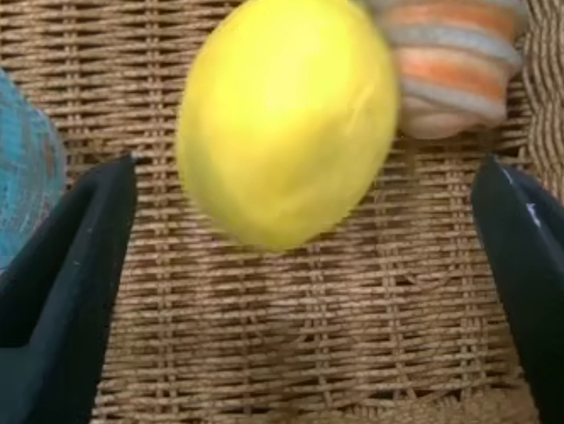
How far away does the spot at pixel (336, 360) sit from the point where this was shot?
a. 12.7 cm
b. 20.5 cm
b
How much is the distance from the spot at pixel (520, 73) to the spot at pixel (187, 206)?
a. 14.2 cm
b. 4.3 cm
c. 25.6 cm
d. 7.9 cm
a
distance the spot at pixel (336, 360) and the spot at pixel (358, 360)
0.8 cm.
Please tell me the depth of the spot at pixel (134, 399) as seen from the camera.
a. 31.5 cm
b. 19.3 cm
b
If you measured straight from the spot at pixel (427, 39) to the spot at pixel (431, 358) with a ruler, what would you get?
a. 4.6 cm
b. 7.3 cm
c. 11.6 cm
c
